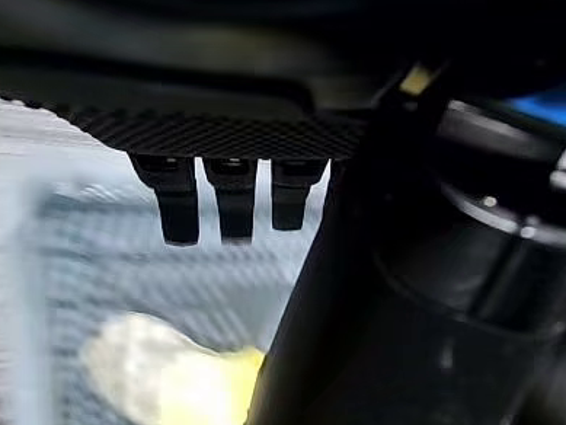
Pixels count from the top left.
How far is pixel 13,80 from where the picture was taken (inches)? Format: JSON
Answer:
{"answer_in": 2.4}
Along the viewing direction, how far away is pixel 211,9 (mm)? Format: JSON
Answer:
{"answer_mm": 48}
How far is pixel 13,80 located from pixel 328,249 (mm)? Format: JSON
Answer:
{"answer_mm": 48}
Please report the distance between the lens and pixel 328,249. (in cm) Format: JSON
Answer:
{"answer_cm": 6.4}
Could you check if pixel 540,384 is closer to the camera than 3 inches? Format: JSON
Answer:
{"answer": false}
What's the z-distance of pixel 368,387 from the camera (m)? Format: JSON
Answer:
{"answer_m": 0.061}
